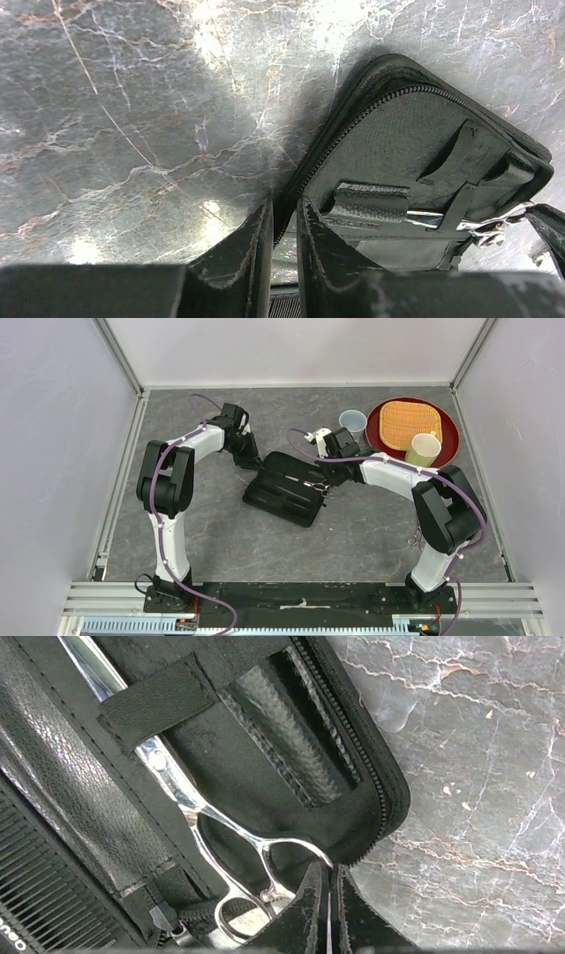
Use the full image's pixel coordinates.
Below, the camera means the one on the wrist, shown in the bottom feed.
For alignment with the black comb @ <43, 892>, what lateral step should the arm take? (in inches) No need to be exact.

Left by 5 inches

